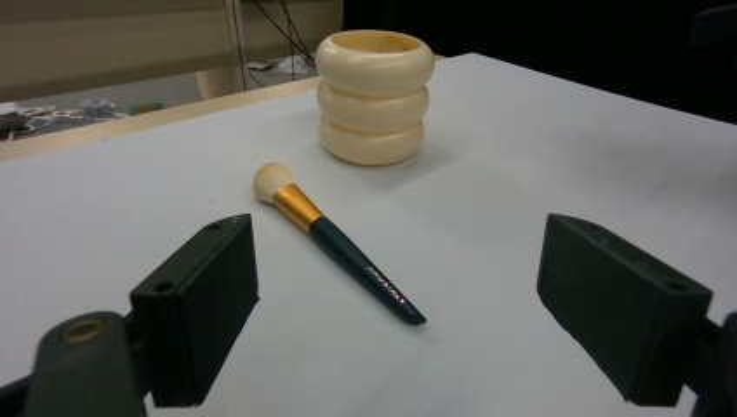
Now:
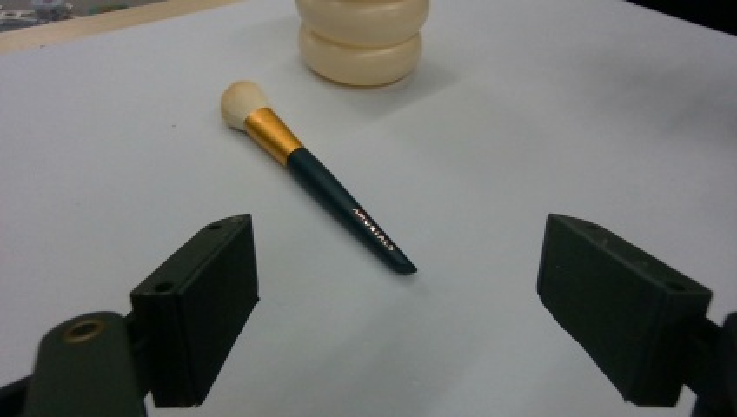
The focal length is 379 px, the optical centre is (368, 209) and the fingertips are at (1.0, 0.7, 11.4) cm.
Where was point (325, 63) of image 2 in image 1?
[342, 147]
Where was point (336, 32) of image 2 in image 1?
[350, 121]
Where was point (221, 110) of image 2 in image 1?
[253, 186]
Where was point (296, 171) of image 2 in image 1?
[317, 236]
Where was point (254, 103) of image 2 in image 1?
[281, 180]
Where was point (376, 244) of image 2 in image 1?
[388, 297]
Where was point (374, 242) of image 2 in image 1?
[387, 296]
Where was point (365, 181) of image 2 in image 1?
[378, 245]
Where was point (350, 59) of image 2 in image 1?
[362, 144]
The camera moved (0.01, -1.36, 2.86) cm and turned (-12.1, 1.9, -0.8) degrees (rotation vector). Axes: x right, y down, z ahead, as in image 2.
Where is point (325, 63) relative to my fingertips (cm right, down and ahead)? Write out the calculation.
In image 1: (342, 147)
Lens distortion: small
With the camera's turn undone = (342, 147) rotated by (12.1, -1.9, 0.8) degrees = (329, 60)
Shift in x = 329 - 325 = 4 px, too small to triangulate
Depth by eye ≈ 28.6 cm
Right of the camera = (x - centre x) · depth / focal length = (325 - 368) · 28.6 / 379 = -3.2 cm
Down from the camera = (y - centre y) · depth / focal length = (63 - 209) · 28.6 / 379 = -11.0 cm
Offset = (right, down, depth) - fingertips = (-3.2, -11.0, 28.6) - (1.0, 0.7, 11.4) = (-4.2, -11.7, 17.2) cm
If I closed now, would that point be between the fingertips? no
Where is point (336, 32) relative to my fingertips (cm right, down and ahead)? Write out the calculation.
In image 1: (350, 121)
Lens distortion: small
With the camera's turn undone = (350, 121) rotated by (12.1, -1.9, 0.8) degrees = (337, 30)
Shift in y = 30 - 32 = -2 px, too small to triangulate
Depth by eye ≈ 26.4 cm
Right of the camera = (x - centre x) · depth / focal length = (336 - 368) · 26.4 / 379 = -2.2 cm
Down from the camera = (y - centre y) · depth / focal length = (32 - 209) · 26.4 / 379 = -12.3 cm
Offset = (right, down, depth) - fingertips = (-2.2, -12.3, 26.4) - (1.0, 0.7, 11.4) = (-3.2, -13.0, 15.0) cm
If I closed now, would that point be between the fingertips? no
